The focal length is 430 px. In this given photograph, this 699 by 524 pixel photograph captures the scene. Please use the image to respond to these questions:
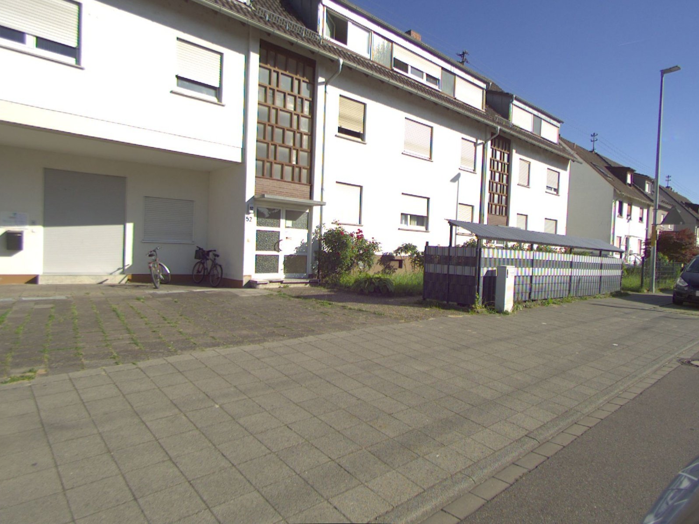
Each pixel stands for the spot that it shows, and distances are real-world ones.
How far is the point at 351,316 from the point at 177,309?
3209mm

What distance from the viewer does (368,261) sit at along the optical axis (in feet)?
46.6

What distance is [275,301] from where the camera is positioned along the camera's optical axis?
30.3 feet

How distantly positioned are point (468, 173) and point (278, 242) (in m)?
10.2

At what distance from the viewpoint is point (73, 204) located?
11.6m

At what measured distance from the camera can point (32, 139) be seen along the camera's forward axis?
33.0 feet

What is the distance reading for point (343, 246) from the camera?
13082mm

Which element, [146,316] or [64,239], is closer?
[146,316]

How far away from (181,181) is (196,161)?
126 cm

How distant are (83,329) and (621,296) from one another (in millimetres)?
14547

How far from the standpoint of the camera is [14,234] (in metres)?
10.7

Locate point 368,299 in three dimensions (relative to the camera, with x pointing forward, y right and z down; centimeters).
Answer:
(1022, 45, 84)

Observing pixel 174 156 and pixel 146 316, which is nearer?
pixel 146 316

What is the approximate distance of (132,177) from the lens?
1236 cm

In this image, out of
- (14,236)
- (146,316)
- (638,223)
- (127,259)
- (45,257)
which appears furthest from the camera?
(638,223)

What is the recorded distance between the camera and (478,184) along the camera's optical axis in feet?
64.5

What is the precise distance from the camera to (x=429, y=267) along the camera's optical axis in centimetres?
1028

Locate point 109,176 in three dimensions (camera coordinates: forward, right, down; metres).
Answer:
(12.04, -6.73, -2.30)

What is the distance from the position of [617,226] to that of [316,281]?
1120 inches

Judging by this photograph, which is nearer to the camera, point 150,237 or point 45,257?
point 45,257

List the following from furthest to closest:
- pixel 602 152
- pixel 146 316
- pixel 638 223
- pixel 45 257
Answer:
pixel 602 152 > pixel 638 223 > pixel 45 257 > pixel 146 316

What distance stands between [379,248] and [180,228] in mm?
6205

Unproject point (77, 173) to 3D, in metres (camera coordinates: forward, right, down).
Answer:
(11.64, -7.37, -2.31)
